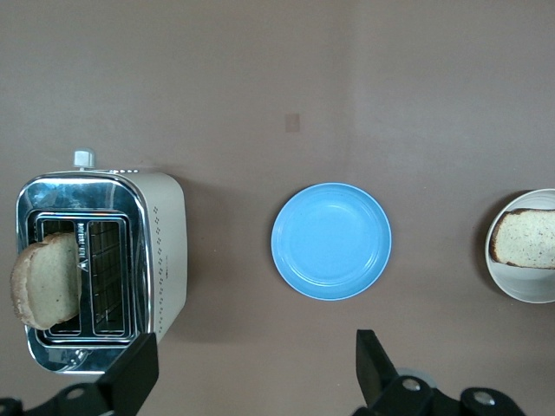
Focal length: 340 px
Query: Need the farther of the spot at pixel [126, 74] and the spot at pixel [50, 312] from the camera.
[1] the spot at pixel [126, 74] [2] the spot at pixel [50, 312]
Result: [1]
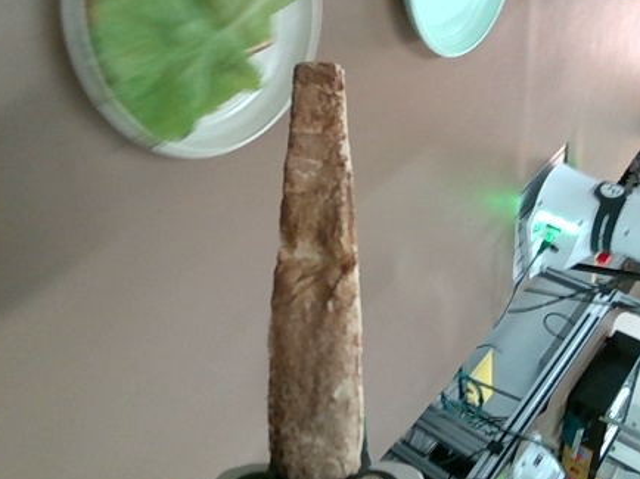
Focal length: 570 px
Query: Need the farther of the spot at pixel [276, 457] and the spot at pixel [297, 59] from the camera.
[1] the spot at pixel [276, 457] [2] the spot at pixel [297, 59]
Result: [2]
